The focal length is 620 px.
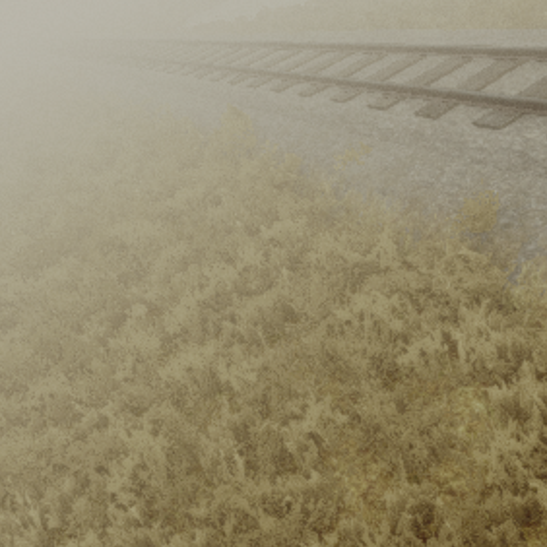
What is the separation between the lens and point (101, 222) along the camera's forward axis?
1110cm

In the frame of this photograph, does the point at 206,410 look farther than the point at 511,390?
Yes

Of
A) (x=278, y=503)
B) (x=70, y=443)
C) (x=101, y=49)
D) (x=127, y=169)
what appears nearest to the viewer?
(x=278, y=503)

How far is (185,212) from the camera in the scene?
10096mm

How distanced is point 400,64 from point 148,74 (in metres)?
11.7

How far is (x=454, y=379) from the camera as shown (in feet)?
17.9

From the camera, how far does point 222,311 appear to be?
7.52 m

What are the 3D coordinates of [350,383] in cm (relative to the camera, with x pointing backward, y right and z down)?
(-572, 69, 91)

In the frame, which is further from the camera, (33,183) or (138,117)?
(138,117)

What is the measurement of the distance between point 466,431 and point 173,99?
43.6ft

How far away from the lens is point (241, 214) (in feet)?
30.2

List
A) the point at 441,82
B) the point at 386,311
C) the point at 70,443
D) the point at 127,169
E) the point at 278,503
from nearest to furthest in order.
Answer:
the point at 278,503
the point at 386,311
the point at 70,443
the point at 441,82
the point at 127,169

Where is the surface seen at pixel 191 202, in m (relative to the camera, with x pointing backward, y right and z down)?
(-10.06, -1.31, -1.19)

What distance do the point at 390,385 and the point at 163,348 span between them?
10.0 feet

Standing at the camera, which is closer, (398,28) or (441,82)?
(441,82)

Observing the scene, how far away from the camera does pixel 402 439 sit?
473cm

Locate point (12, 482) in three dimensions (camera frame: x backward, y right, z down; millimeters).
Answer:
(-5973, -2202, 1694)

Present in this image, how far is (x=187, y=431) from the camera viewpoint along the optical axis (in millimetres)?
5910

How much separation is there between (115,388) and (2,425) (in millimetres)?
1139

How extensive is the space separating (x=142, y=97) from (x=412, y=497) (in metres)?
16.1

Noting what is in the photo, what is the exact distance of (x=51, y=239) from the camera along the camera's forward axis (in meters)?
10.6

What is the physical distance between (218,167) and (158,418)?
497 cm
